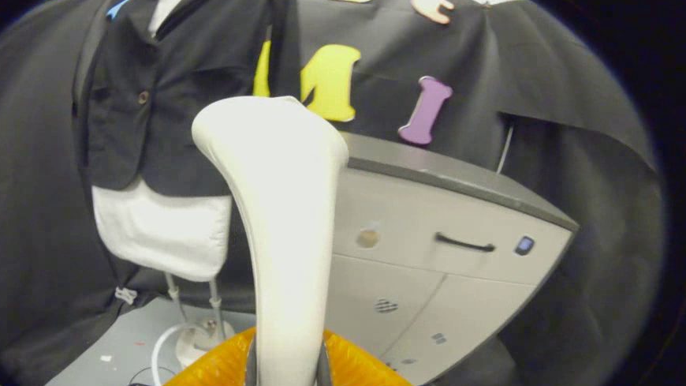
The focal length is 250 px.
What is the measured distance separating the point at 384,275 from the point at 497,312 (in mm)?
279

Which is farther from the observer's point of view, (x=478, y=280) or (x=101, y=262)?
(x=101, y=262)

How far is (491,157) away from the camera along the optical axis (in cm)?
82.0

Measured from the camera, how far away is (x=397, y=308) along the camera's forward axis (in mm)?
354

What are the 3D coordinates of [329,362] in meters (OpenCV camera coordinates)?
(-0.002, 0.087, 0.091)

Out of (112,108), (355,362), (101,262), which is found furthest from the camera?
(101,262)

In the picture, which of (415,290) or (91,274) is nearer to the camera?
(415,290)

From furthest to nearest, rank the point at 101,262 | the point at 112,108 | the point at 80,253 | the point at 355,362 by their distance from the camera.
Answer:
the point at 101,262
the point at 80,253
the point at 112,108
the point at 355,362

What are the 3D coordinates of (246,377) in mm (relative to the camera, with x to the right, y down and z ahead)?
(-34, 83, 69)

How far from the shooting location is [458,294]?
345 mm

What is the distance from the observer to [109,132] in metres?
0.242

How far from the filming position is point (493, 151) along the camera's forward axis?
2.663 feet

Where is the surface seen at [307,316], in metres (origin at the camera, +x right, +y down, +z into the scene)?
(-0.014, 0.066, 0.105)

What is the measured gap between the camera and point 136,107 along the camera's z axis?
0.242 metres

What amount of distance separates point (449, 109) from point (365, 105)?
290 mm

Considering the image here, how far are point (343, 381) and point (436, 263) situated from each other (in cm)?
28.1

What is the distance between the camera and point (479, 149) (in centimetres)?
80.8

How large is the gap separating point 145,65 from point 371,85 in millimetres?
605

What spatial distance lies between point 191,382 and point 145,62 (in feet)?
1.344

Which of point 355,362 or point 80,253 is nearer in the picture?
point 355,362

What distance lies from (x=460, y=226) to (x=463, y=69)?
74.2cm

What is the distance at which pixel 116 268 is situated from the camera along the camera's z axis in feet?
2.667

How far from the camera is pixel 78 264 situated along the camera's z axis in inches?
22.97
